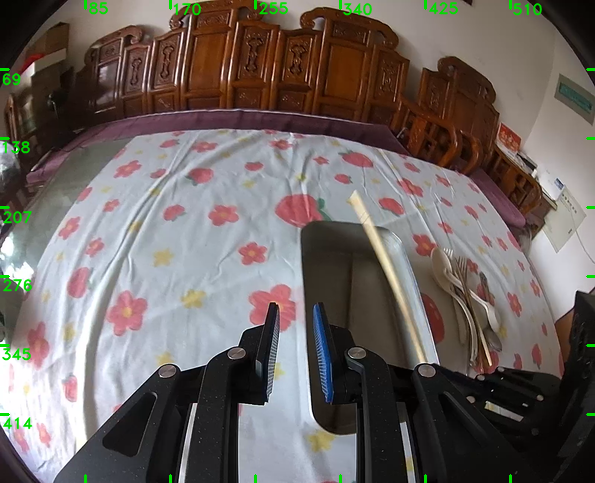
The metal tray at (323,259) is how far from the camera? 28.2 centimetres.
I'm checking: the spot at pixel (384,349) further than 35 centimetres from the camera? No.
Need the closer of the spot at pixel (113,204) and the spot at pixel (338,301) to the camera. The spot at pixel (338,301).
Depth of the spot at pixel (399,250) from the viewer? 24.7 centimetres.
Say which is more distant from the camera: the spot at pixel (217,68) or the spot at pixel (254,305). The spot at pixel (217,68).
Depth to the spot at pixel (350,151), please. 50.7 centimetres.
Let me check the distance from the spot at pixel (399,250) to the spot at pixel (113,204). 44.7 centimetres.
